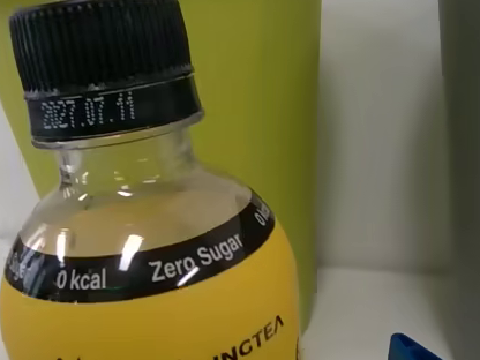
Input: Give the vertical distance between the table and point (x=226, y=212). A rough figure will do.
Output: 17 cm
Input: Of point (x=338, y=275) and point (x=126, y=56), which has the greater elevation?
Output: Point (x=126, y=56)
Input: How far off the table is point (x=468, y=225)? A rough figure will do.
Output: 10 cm
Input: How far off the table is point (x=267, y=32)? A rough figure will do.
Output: 20 cm
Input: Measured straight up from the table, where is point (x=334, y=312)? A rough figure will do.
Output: 0 cm
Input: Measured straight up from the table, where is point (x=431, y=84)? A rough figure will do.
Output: 15 cm
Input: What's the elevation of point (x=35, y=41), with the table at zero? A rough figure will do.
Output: 21 cm
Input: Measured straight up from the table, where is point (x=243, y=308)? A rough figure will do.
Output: 16 cm
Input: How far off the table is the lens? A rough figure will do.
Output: 20 cm
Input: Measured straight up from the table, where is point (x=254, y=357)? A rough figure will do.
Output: 15 cm
